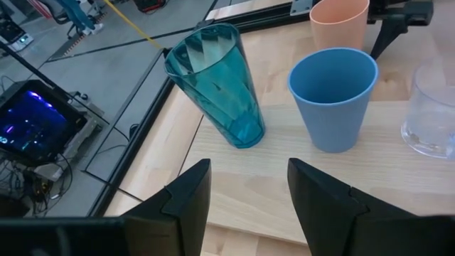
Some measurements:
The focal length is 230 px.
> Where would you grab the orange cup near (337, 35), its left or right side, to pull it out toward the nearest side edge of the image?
Right.
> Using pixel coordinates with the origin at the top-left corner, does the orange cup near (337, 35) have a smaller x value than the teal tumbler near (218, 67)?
No.
